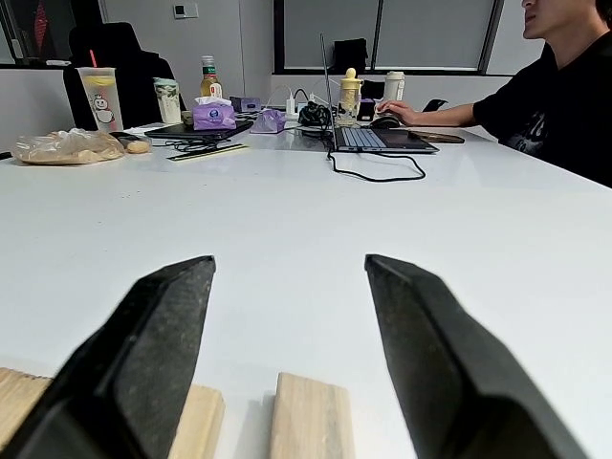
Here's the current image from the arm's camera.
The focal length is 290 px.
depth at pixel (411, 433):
7.0 cm
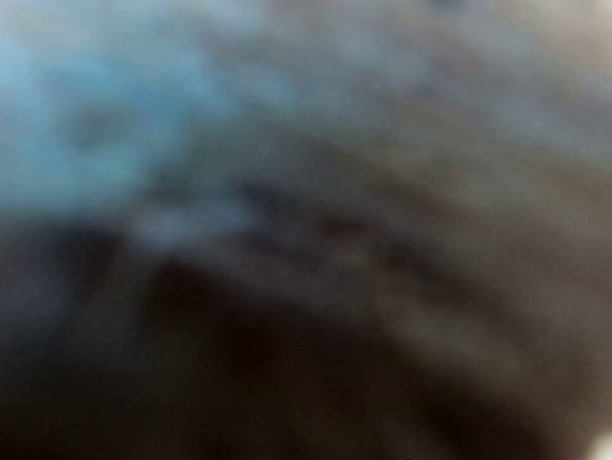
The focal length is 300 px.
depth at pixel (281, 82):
4.7 cm
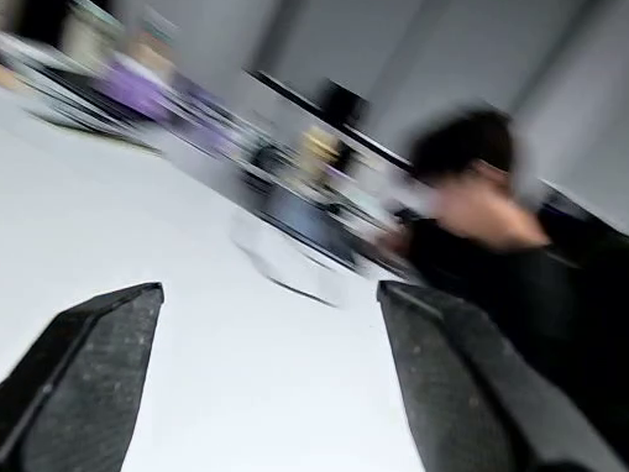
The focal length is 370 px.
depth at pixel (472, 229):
85.7 cm
